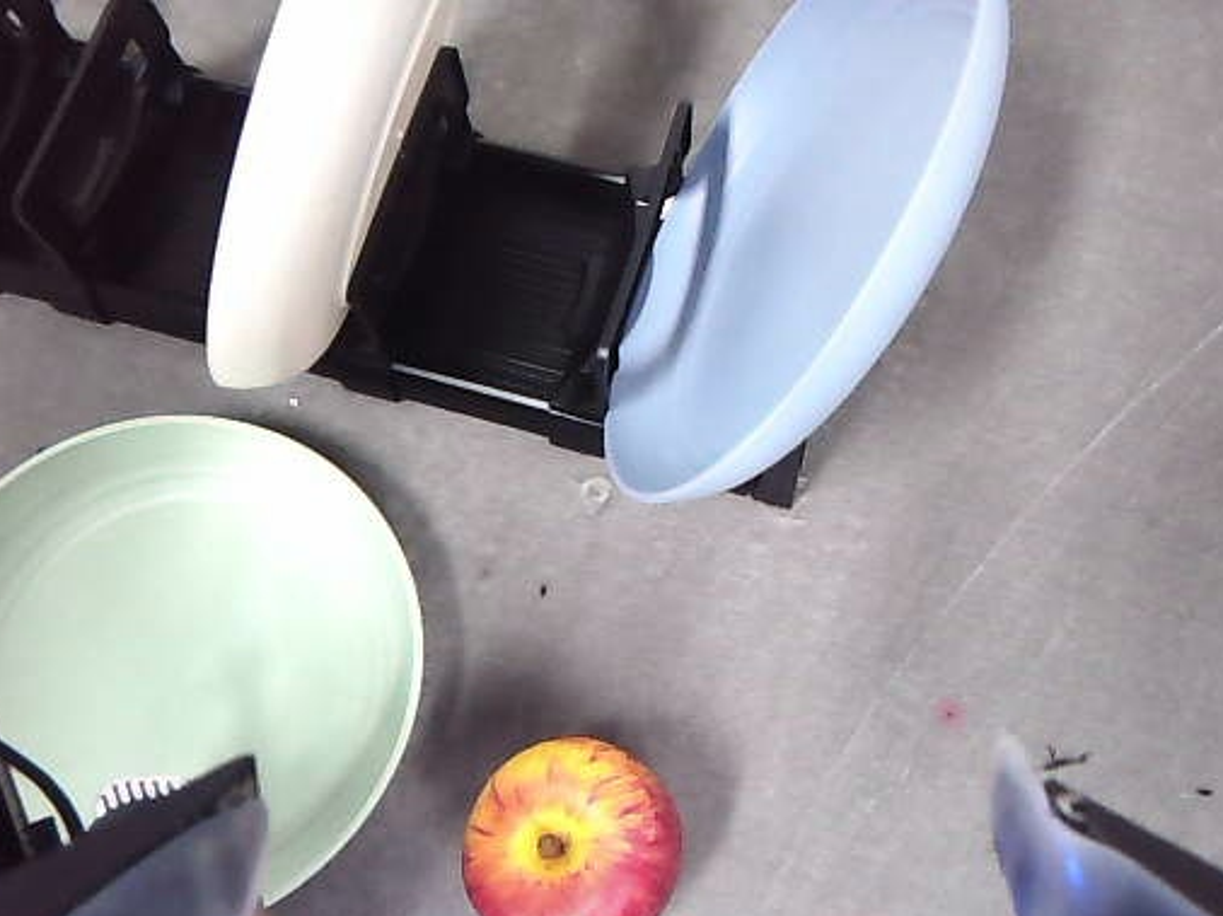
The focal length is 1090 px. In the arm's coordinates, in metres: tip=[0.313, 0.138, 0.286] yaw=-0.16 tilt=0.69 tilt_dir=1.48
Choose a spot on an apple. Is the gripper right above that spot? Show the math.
Apple: pixel (574, 847)
Going straight down, the gripper lands at: (665, 872)
Offset right in the image ≈ -0.028 m
Offset up in the image ≈ 0.007 m
Image right, in the arm's axes = (cos(yaw), sin(yaw)) = (cos(-0.16), sin(-0.16)) = (0.987, -0.159)
Image up, in the arm's axes = (-sin(yaw), cos(yaw)) = (0.159, 0.987)
Move = offset right × image right + offset up × image up = -0.028 × (0.987, -0.159) + 0.007 × (0.159, 0.987) = (-0.027, 0.011) m
New position = tip + move = (0.313, 0.138) + (-0.027, 0.011) = (0.286, 0.149) m
Length of the move = √((-0.027)² + 0.011²) = 0.029 m
Lined up (within 0.02 m)? 0.029 ≥ 0.02, so no
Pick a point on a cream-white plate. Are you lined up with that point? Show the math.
Cream-white plate: pixel (317, 182)
Going straight down, the gripper lands at: (665, 872)
Offset right in the image ≈ -0.090 m
Offset up in the image ≈ 0.169 m
Image right, in the arm's axes = (cos(yaw), sin(yaw)) = (cos(-0.16), sin(-0.16)) = (0.987, -0.159)
Image up, in the arm's axes = (-sin(yaw), cos(yaw)) = (0.159, 0.987)
Move = offset right × image right + offset up × image up = -0.090 × (0.987, -0.159) + 0.169 × (0.159, 0.987) = (-0.062, 0.181) m
New position = tip + move = (0.313, 0.138) + (-0.062, 0.181) = (0.251, 0.319) m
Length of the move = √((-0.062)² + 0.181²) = 0.191 m
Lined up (within 0.02 m)? 0.191 ≥ 0.02, so no
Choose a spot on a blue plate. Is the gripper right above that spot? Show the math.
Blue plate: pixel (813, 230)
Going straight down, the gripper lands at: (665, 872)
Offset right in the image ≈ 0.049 m
Offset up in the image ≈ 0.209 m
Image right, in the arm's axes = (cos(yaw), sin(yaw)) = (cos(-0.16), sin(-0.16)) = (0.987, -0.159)
Image up, in the arm's axes = (-sin(yaw), cos(yaw)) = (0.159, 0.987)
Move = offset right × image right + offset up × image up = 0.049 × (0.987, -0.159) + 0.209 × (0.159, 0.987) = (0.082, 0.198) m
New position = tip + move = (0.313, 0.138) + (0.082, 0.198) = (0.395, 0.336) m
Length of the move = √(0.082² + 0.198²) = 0.214 m
Lined up (within 0.02 m)? 0.214 ≥ 0.02, so no
